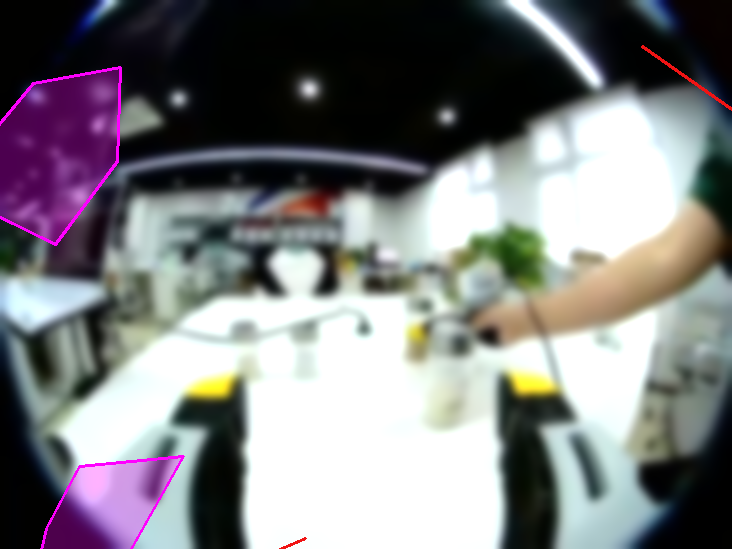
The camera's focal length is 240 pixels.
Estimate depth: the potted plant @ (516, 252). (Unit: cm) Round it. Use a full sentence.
The distance from the camera to the potted plant @ (516, 252) is 80cm.
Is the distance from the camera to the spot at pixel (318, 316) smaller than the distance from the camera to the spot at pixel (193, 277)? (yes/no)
Yes
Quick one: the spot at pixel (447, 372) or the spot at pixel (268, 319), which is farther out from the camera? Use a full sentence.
Checking the spot at pixel (268, 319) against the spot at pixel (447, 372), the farther from the camera turns out to be the spot at pixel (268, 319).
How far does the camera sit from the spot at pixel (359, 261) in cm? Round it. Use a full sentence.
The distance between the lens and the spot at pixel (359, 261) is 336cm.
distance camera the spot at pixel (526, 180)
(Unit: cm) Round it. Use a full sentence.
From the viewpoint of this photo, the spot at pixel (526, 180) is 228cm away.
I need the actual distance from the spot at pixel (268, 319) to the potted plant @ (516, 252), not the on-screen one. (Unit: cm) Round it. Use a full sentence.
The vector from the spot at pixel (268, 319) to the potted plant @ (516, 252) has a length of 90cm.
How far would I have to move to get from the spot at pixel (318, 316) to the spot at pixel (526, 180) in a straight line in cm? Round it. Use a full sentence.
The spot at pixel (318, 316) and the spot at pixel (526, 180) sit about 277cm from each other.
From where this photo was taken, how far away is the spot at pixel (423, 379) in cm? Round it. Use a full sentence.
In camera coordinates, the spot at pixel (423, 379) has a depth of 36cm.
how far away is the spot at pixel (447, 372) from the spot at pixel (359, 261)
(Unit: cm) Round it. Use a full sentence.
The straight-line distance between the spot at pixel (359, 261) and the spot at pixel (447, 372) is 316cm.
